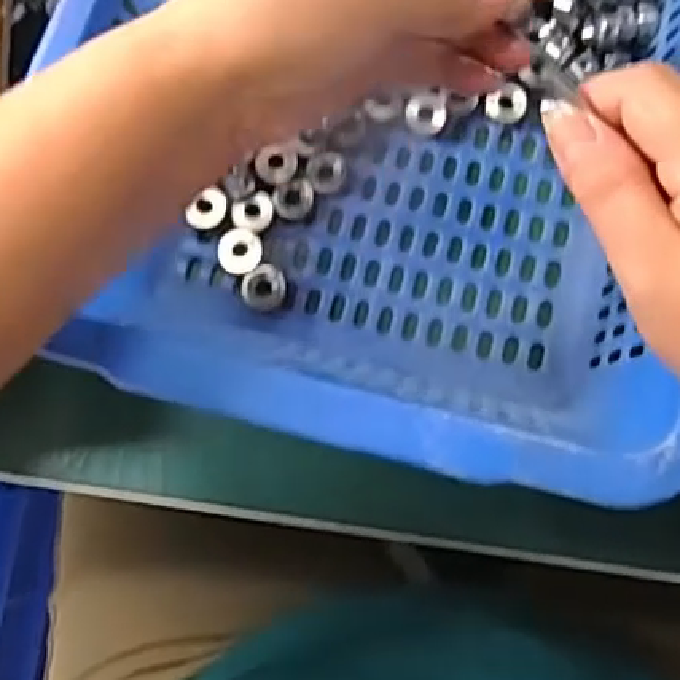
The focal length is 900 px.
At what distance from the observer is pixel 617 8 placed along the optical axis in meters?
0.41

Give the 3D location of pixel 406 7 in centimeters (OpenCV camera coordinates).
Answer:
(2.1, -10.6, 27.3)

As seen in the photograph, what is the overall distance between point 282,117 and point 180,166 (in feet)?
0.12

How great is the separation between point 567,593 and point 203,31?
390 mm

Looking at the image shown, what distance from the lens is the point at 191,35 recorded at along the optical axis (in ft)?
0.84

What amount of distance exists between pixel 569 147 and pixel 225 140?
10.9 cm

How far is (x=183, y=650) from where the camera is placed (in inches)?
20.77

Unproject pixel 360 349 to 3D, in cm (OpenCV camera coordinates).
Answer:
(1.0, 0.2, 41.7)

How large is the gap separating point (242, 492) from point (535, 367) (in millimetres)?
143

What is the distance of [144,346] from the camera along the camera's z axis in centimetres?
33.4

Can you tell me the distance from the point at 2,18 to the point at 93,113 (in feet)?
0.64

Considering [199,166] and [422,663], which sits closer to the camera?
[199,166]

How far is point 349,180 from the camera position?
0.44m

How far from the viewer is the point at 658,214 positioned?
260 millimetres

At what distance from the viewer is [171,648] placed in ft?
1.74

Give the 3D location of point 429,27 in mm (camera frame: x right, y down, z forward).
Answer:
(29, -101, 279)

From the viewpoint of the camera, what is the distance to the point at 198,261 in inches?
17.24

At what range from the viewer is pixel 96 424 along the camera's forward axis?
43.9 cm

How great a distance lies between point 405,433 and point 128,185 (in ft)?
0.40
